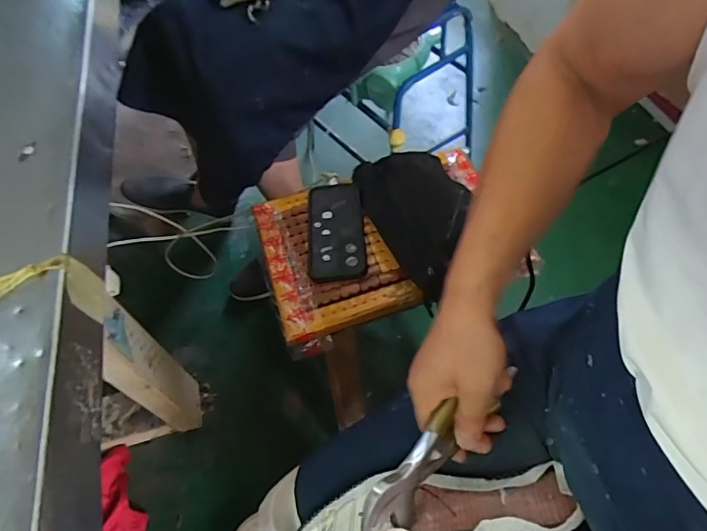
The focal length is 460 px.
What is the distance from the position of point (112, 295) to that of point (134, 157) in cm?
79.9

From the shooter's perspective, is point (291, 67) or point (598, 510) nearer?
point (598, 510)

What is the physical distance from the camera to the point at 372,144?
1550 millimetres

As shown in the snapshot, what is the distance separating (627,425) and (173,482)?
92.0cm

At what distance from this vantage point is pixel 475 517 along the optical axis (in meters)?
0.360

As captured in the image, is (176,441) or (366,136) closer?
(176,441)

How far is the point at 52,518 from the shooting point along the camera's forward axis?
270 mm

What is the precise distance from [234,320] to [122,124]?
71.7 cm

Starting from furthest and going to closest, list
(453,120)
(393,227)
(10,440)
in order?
(453,120) > (393,227) > (10,440)

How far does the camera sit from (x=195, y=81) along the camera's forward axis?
0.829 metres

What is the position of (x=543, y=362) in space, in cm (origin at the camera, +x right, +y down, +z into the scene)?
(16.9, 8.6, 40.5)

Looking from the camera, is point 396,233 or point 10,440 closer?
point 10,440

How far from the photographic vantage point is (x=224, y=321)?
3.873 feet

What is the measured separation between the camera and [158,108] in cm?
98.4

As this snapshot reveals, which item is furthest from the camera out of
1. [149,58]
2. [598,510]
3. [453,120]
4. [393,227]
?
[453,120]

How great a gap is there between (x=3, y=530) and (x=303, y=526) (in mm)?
219

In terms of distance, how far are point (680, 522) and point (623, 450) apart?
0.044 metres

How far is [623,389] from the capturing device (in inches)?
11.06

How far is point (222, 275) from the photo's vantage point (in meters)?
1.279

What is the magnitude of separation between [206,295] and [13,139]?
54.7cm

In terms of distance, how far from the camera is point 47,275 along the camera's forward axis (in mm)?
357

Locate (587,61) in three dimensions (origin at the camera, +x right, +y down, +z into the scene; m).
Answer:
(0.171, -0.149, 0.337)

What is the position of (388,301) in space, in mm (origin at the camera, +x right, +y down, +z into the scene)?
(47, 47, 612)
